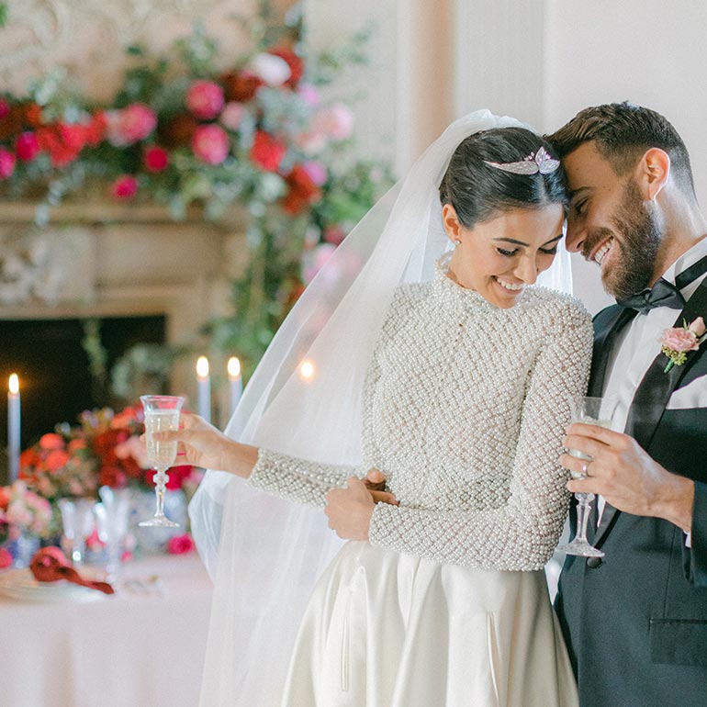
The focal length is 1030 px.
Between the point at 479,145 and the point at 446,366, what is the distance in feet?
1.48

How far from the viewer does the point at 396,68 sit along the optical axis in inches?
181

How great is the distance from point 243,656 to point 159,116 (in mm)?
2539

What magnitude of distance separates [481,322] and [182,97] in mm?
2509

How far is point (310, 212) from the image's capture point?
436cm

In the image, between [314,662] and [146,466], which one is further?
[146,466]

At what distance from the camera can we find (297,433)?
2.40 meters

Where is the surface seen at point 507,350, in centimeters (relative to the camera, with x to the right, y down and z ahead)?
(30, -1, 202)

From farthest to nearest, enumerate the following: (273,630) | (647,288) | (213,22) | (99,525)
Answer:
(213,22)
(99,525)
(273,630)
(647,288)

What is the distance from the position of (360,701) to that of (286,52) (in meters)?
2.99

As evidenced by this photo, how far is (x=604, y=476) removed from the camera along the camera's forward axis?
165 centimetres

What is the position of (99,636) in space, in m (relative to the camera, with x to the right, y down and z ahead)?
(-0.69, 0.77, 2.79)

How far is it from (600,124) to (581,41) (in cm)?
138

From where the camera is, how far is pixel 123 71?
445cm

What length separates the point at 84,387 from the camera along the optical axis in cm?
493

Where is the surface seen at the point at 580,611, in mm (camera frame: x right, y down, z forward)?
(427, 486, 1938)

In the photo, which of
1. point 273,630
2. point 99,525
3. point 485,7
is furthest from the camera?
point 485,7

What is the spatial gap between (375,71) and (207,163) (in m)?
0.96

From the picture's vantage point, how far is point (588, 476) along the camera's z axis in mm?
1734

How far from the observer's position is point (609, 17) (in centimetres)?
313

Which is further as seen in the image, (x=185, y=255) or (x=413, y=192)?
(x=185, y=255)

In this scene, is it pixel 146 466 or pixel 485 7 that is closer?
pixel 146 466

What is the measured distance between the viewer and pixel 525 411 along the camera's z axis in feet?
6.37
